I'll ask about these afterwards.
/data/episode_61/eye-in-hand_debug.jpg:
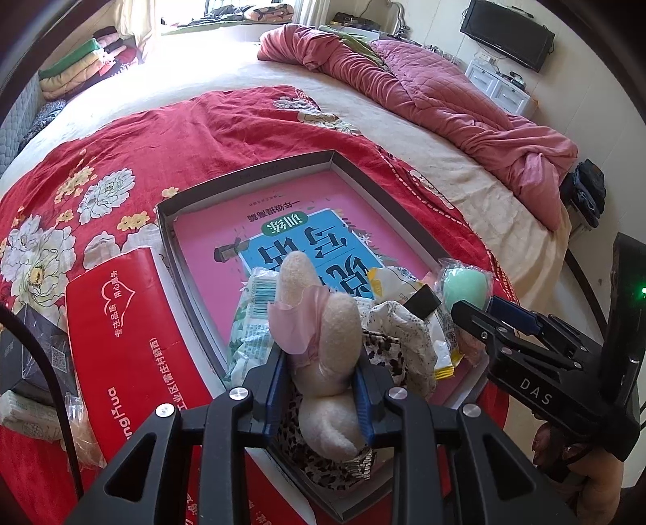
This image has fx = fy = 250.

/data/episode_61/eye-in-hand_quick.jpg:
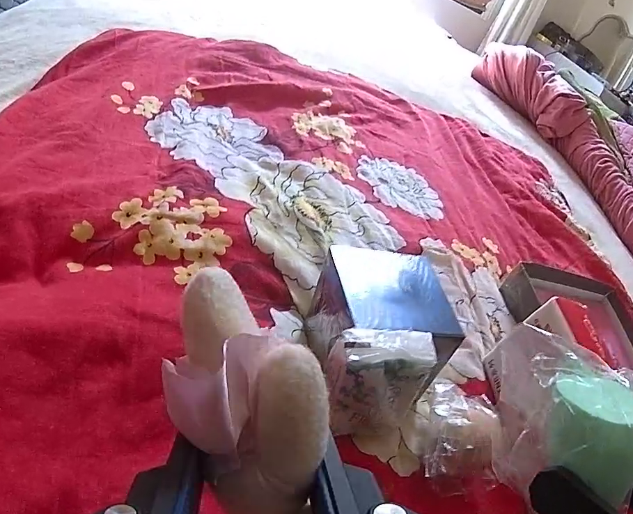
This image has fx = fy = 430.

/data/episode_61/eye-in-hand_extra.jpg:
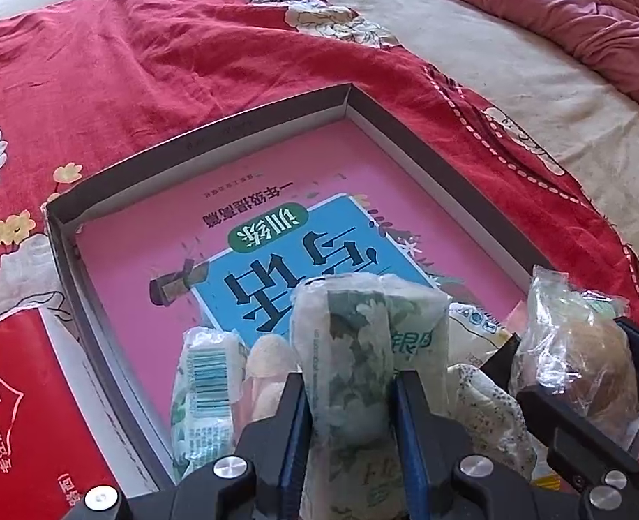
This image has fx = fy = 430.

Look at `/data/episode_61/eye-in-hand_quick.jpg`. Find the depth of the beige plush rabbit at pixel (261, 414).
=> Roughly 3.4 in
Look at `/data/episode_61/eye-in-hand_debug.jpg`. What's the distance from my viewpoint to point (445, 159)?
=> Roughly 16.4 in
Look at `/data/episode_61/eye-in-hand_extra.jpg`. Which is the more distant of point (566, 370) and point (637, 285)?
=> Point (637, 285)
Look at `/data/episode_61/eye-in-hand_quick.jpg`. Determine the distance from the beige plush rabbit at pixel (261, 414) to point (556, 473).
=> Roughly 4.0 in
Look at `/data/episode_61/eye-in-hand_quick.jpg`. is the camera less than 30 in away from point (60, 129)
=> Yes
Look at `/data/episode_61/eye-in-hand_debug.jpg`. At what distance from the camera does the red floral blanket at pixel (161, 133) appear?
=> Roughly 12.4 in
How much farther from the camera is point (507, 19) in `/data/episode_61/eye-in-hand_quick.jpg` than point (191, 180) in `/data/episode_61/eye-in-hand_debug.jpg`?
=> 89.1 in
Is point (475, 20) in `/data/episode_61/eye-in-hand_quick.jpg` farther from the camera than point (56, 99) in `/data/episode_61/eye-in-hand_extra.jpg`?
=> Yes
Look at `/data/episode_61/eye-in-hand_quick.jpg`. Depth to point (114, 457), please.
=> Roughly 7.1 in
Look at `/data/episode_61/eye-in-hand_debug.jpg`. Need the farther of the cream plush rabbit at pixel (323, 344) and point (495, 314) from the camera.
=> Point (495, 314)
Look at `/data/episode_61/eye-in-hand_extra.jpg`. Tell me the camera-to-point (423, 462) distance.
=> Roughly 3.0 in
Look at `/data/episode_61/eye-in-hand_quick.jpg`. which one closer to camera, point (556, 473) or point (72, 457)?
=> Point (556, 473)
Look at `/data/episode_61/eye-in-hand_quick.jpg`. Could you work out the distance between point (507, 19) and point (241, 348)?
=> Roughly 130.9 in
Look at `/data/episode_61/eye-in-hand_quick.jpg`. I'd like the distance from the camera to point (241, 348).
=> Roughly 3.7 in
